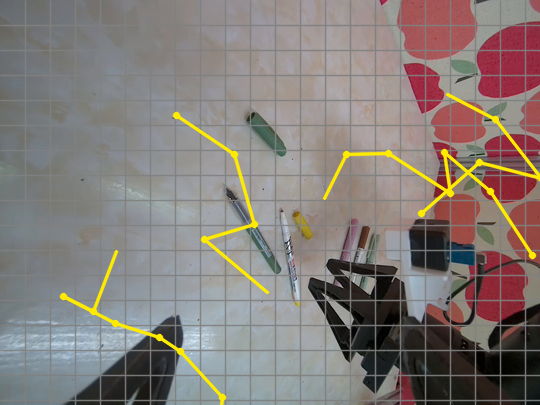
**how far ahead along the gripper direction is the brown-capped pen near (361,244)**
About 29.0 centimetres.

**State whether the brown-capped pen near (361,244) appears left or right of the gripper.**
Right for the brown-capped pen near (361,244).

